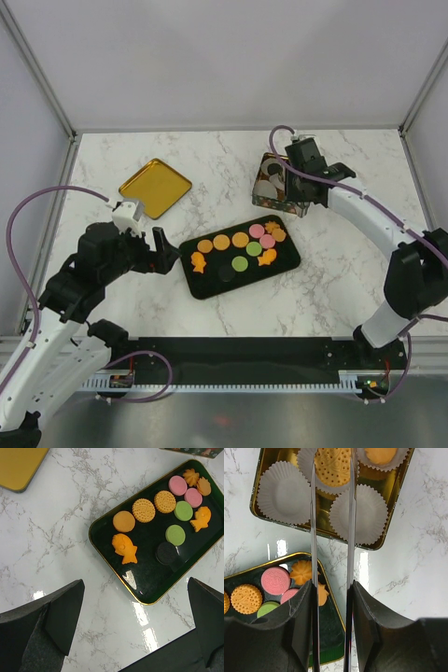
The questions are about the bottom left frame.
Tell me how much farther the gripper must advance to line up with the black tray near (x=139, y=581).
11.2 cm.
